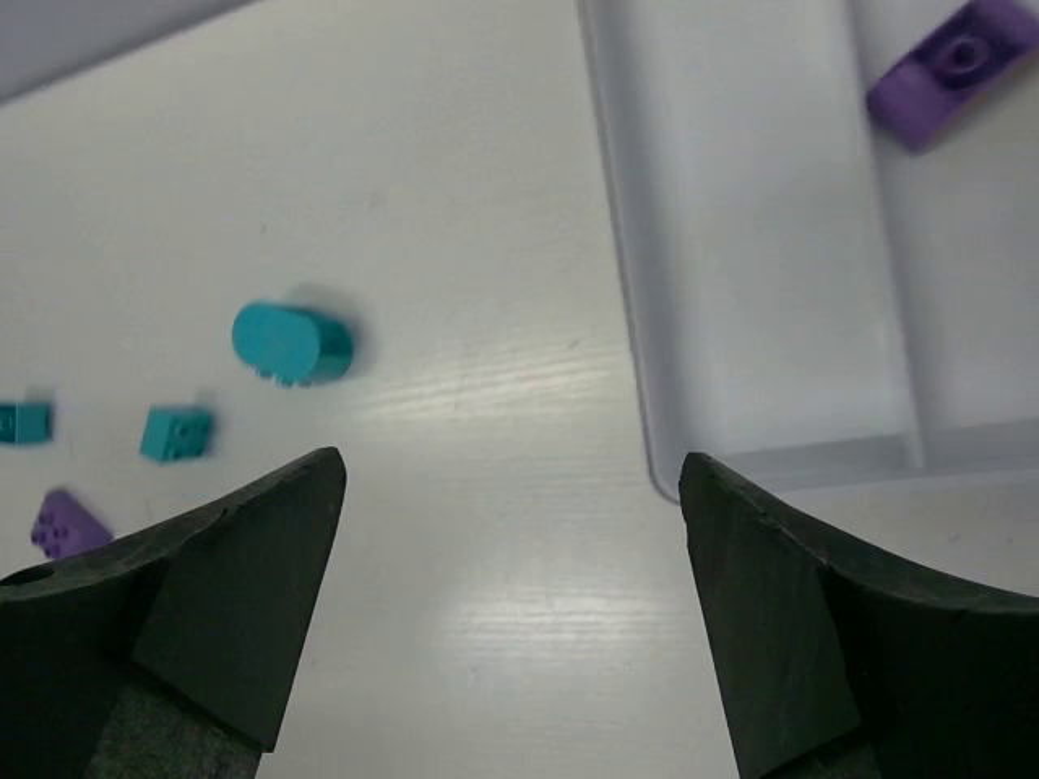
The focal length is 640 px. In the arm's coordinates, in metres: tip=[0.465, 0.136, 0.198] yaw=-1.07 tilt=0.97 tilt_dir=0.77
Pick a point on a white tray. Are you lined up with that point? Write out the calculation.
White tray: pixel (832, 284)
Spot straight below the gripper: (656, 438)
Offset right in the picture ≈ 0.080 m
Offset up in the picture ≈ 0.069 m
Picture right, in the arm's axes = (cos(yaw), sin(yaw)) = (cos(-1.07), sin(-1.07)) = (0.480, -0.877)
Picture up, in the arm's axes = (-sin(yaw), cos(yaw)) = (0.877, 0.480)
Move = offset right · picture right + offset up · picture up = 0.080 · (0.480, -0.877) + 0.069 · (0.877, 0.480) = (0.099, -0.037) m
Goal = tip + move = (0.465, 0.136) + (0.099, -0.037) = (0.564, 0.099) m
Length of the move = √(0.099² + (-0.037)²) = 0.106 m
Lined up (within 0.02 m)? 0.106 ≥ 0.02, so no
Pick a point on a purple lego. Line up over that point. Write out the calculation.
Purple lego: pixel (991, 36)
Spot straight below the gripper: (656, 438)
Offset right in the picture ≈ 0.138 m
Offset up in the picture ≈ 0.158 m
Picture right, in the arm's axes = (cos(yaw), sin(yaw)) = (cos(-1.07), sin(-1.07)) = (0.480, -0.877)
Picture up, in the arm's axes = (-sin(yaw), cos(yaw)) = (0.877, 0.480)
Move = offset right · picture right + offset up · picture up = 0.138 · (0.480, -0.877) + 0.158 · (0.877, 0.480) = (0.205, -0.045) m
Goal = tip + move = (0.465, 0.136) + (0.205, -0.045) = (0.670, 0.091) m
Length of the move = √(0.205² + (-0.045)²) = 0.210 m
Already lined up (within 0.02 m)? 0.210 ≥ 0.02, so no
